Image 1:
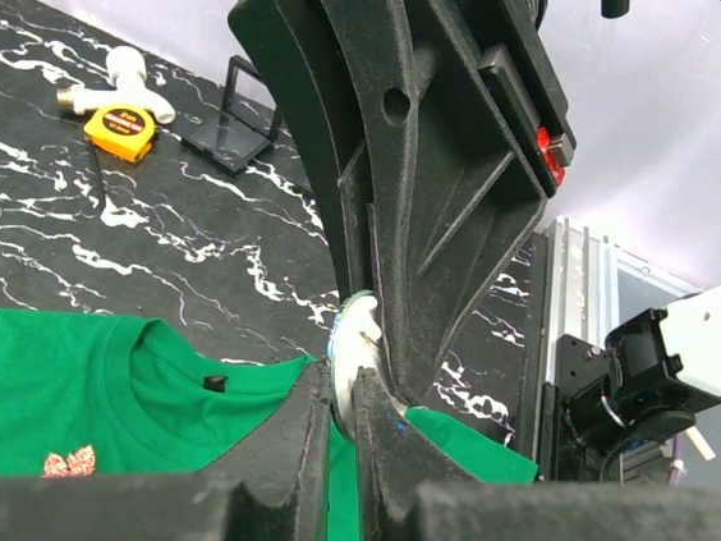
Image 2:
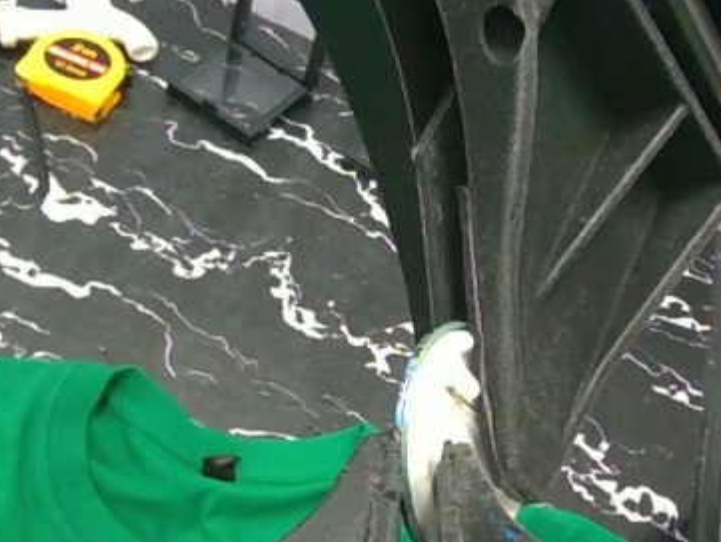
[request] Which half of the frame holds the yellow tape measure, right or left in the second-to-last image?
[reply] left
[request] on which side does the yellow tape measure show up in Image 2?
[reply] left
